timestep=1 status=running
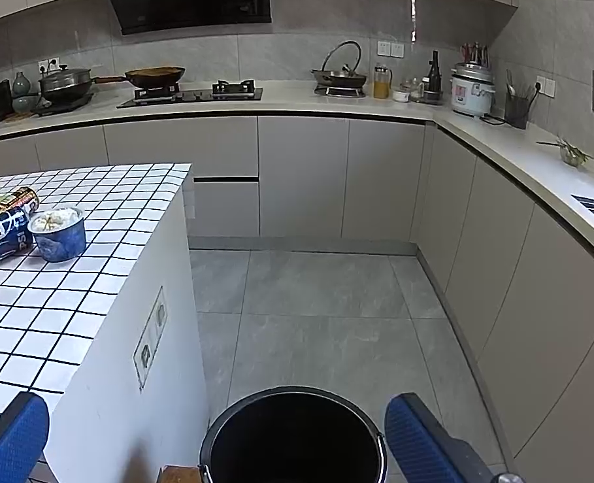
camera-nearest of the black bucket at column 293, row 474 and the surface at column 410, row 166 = black bucket at column 293, row 474
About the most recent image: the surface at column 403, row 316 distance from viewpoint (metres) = 1.80
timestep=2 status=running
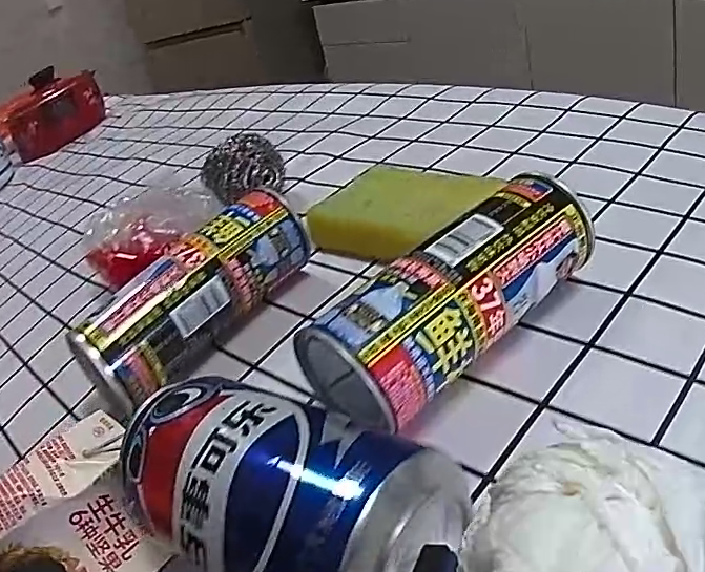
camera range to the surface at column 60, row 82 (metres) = 0.93
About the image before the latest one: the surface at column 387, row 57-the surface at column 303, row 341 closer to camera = surface at column 303, row 341
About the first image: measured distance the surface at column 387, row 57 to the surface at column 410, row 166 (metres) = 0.76
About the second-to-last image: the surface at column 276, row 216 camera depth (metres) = 2.11
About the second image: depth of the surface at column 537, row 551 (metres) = 0.09
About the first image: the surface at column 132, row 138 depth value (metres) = 1.84
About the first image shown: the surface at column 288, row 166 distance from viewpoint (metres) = 1.97
